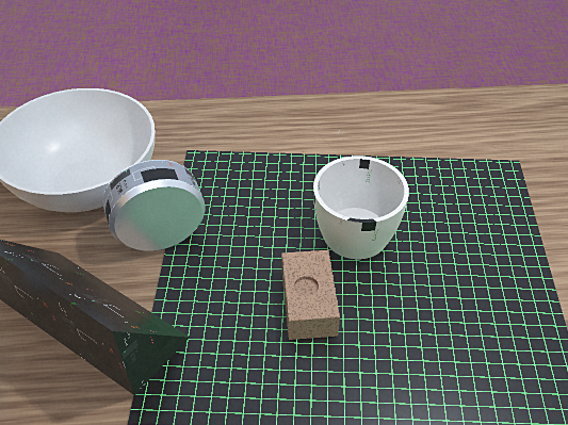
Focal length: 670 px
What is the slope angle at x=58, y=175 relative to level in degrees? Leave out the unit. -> 5
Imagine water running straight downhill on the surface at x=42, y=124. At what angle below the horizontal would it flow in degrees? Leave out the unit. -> 64
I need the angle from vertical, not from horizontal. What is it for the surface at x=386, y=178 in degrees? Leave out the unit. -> 4
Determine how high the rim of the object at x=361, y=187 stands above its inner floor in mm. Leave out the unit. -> 55
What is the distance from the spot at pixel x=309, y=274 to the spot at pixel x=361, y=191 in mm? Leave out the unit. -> 116
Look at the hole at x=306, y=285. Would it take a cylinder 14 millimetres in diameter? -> yes
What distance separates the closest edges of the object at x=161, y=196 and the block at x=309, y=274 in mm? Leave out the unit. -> 82
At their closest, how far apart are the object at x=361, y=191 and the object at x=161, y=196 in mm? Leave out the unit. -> 97
